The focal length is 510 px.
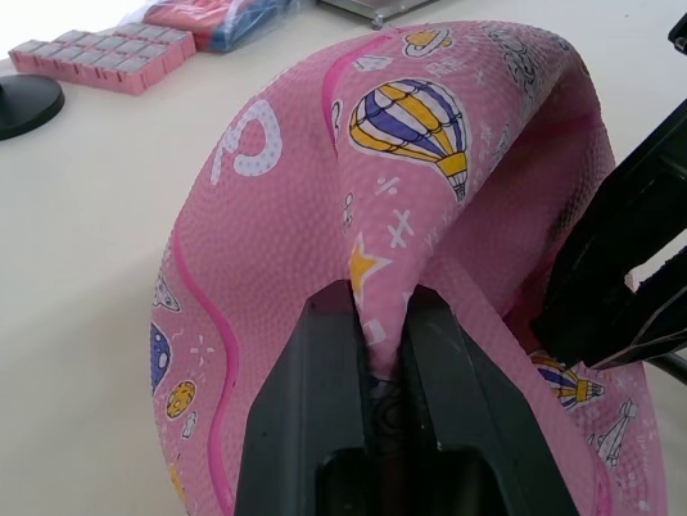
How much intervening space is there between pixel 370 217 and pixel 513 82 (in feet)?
0.157

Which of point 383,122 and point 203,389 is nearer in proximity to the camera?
point 383,122

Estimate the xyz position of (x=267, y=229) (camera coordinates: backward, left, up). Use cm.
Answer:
(-11.3, 1.7, 0.6)

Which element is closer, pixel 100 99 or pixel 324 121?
pixel 324 121

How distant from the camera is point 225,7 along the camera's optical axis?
491 millimetres

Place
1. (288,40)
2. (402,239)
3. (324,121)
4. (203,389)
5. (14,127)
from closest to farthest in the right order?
1. (402,239)
2. (324,121)
3. (203,389)
4. (14,127)
5. (288,40)

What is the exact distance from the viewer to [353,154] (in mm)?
88

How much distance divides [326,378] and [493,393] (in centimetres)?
2.1

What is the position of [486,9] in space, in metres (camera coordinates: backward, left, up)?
(-0.535, -0.151, 0.263)

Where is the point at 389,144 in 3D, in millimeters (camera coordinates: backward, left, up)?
(-85, -8, 19)

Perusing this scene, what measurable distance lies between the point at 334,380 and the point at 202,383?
77mm

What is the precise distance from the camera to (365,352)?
72 mm

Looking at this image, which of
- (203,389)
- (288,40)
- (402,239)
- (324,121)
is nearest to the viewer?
(402,239)

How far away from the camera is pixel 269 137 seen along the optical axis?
0.111 metres

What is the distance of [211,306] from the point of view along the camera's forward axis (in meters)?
0.128

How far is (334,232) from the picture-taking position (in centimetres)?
10.2

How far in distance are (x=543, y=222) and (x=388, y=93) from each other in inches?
3.14

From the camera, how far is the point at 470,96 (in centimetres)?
9.2

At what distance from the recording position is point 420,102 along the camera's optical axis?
3.52 inches

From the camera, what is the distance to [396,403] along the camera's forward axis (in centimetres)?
7.2

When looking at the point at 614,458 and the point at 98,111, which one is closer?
the point at 614,458

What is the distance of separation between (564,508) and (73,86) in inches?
19.26
